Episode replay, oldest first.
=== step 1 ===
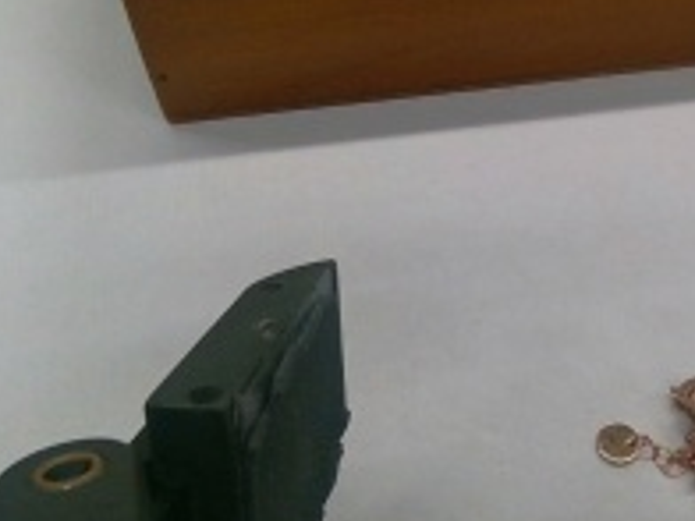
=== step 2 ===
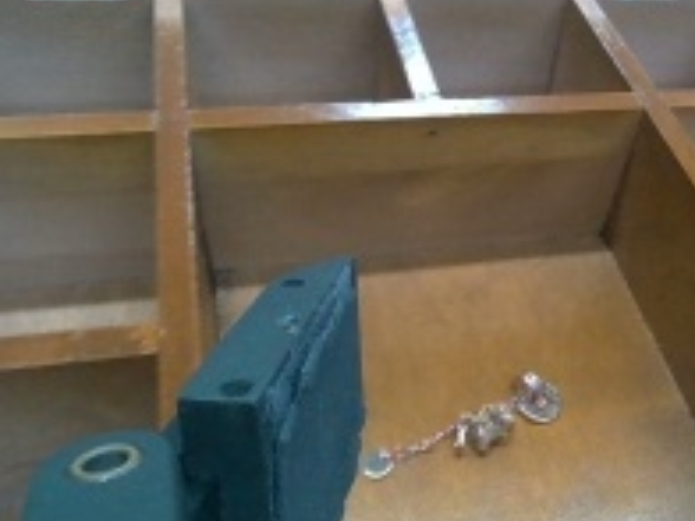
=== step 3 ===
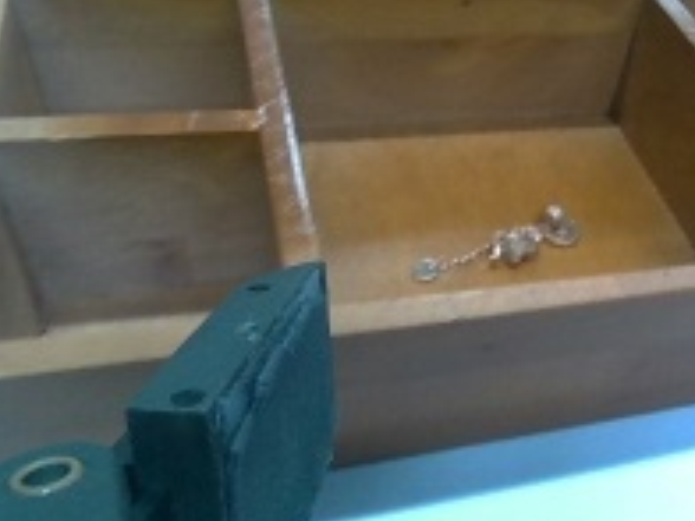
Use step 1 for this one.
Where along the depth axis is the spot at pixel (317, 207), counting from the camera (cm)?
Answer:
15.9
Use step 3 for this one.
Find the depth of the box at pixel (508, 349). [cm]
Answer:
15.4
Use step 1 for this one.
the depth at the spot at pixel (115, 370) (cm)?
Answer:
13.7
